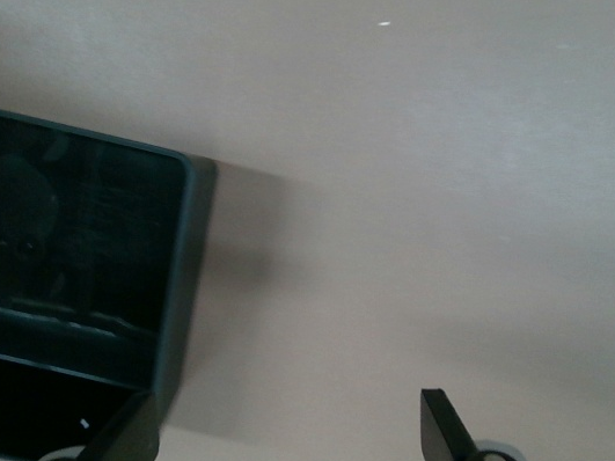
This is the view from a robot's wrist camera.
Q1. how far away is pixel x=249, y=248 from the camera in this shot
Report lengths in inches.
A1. around 15.0 inches

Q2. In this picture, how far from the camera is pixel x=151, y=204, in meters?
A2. around 0.371 meters

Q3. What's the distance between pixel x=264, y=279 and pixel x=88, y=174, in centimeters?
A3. around 16.7 centimeters

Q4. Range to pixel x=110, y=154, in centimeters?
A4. around 36.3 centimeters

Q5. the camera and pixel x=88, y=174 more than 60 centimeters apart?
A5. no

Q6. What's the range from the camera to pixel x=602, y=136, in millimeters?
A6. around 346 millimeters

